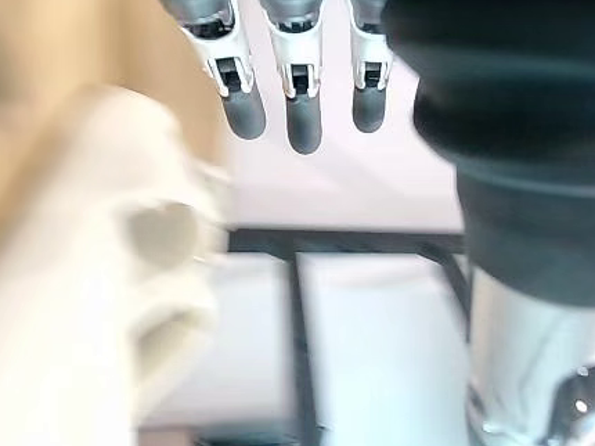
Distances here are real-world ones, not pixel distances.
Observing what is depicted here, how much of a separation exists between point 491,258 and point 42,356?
14.7 centimetres

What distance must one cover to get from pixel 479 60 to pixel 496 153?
0.012 meters

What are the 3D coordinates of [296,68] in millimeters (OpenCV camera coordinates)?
(0, -56, 148)

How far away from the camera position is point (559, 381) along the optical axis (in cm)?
6.7

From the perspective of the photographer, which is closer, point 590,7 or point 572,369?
point 590,7

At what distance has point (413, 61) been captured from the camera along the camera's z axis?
0.058 m

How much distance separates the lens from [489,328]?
71mm

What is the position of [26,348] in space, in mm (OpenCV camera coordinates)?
(-86, 40, 143)

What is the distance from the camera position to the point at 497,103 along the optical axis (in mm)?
52

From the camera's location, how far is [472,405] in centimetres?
9.0

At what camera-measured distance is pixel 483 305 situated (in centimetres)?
6.9

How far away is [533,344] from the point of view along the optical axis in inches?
2.53

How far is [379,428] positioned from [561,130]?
29.2cm

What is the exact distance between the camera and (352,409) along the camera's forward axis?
304 mm

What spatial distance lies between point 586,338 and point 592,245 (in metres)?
0.015

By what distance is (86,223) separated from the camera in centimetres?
17.9

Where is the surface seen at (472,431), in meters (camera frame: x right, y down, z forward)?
(0.039, 0.046, 0.093)

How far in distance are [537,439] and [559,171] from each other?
0.181ft
